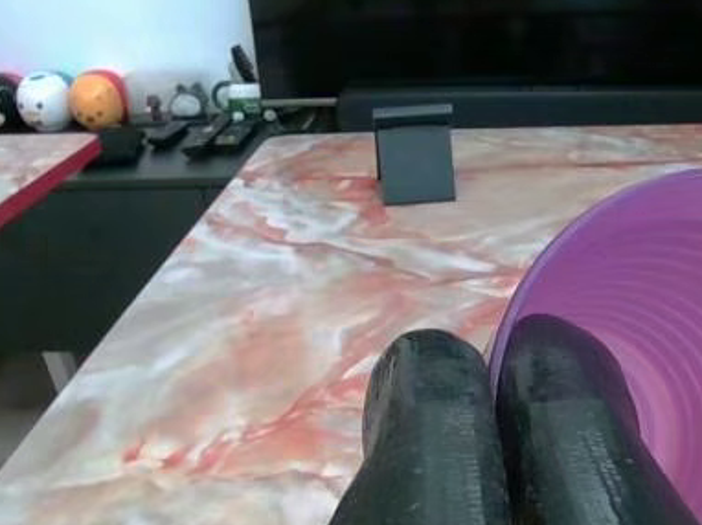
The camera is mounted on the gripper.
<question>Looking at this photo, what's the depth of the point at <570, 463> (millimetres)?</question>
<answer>about 66 mm</answer>
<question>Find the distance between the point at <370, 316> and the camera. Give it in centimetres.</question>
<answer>about 47.6 cm</answer>
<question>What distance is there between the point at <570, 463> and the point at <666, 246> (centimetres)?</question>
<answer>about 7.6 cm</answer>
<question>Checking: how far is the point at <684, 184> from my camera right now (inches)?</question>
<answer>about 4.2 in</answer>
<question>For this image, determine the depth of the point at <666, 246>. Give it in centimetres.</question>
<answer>about 12.9 cm</answer>
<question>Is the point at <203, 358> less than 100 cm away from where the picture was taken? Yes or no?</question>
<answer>yes</answer>
